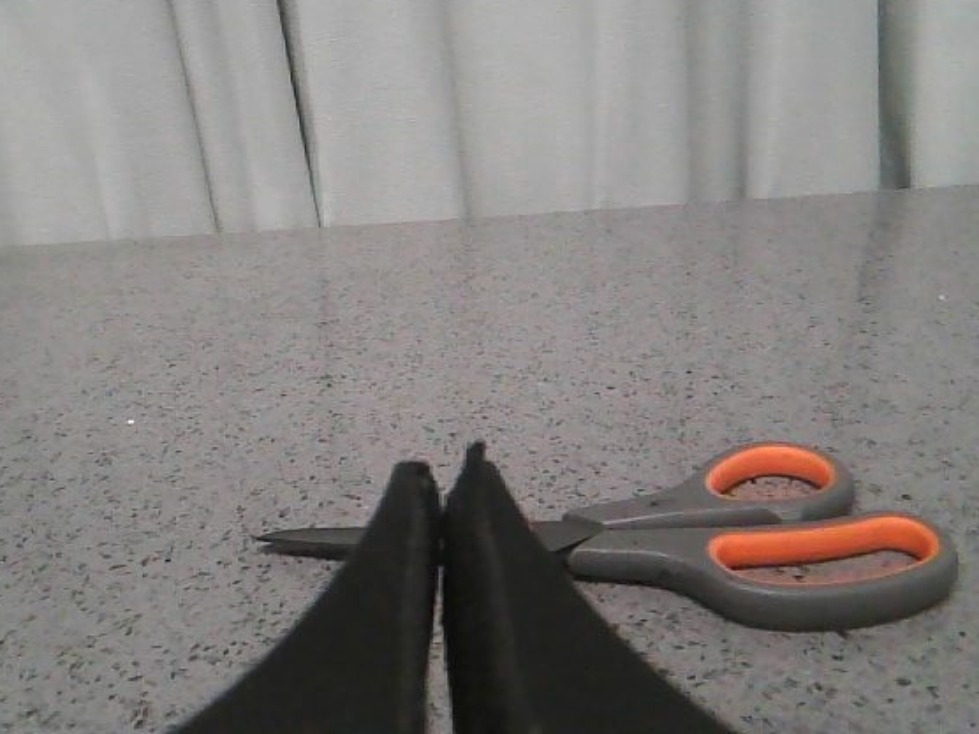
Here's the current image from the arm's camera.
The straight-line distance between the gripper tips and the scissors at (708, 532) is 0.163 m.
